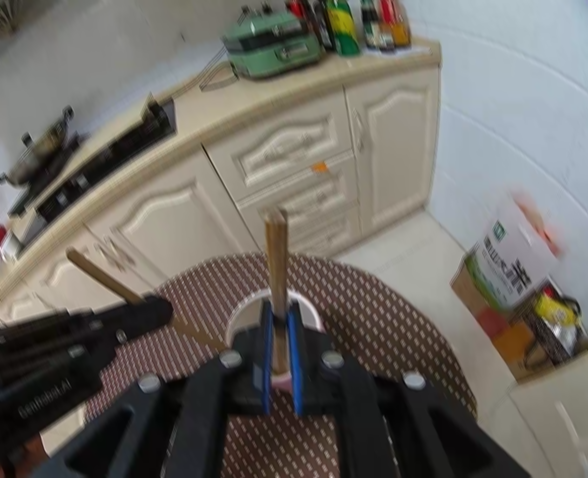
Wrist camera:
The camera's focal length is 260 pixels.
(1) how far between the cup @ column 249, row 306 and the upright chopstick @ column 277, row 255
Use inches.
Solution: 5.4 inches.
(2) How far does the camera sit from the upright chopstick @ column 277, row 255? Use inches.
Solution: 3.7 inches.
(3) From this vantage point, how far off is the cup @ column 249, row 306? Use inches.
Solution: 8.6 inches.
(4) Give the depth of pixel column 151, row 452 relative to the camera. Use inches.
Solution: 1.6 inches.
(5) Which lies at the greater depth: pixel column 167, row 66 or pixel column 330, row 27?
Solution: Pixel column 167, row 66.
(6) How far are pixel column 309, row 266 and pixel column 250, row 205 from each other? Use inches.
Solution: 17.6 inches.
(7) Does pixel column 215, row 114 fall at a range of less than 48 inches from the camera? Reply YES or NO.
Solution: YES.
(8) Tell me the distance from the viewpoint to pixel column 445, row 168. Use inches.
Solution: 36.0 inches.
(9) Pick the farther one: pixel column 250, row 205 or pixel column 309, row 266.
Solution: Pixel column 250, row 205.
